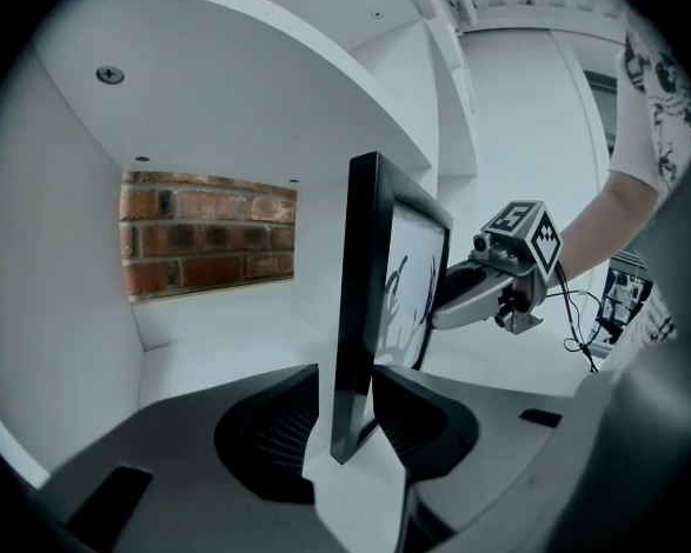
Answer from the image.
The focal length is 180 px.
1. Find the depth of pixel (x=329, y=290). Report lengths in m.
approximately 0.27 m
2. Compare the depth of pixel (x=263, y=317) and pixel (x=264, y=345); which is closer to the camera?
pixel (x=264, y=345)
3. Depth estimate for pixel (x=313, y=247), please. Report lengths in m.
approximately 0.28 m
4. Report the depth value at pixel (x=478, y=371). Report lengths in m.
approximately 0.20 m
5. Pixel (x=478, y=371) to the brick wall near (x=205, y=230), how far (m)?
approximately 0.48 m
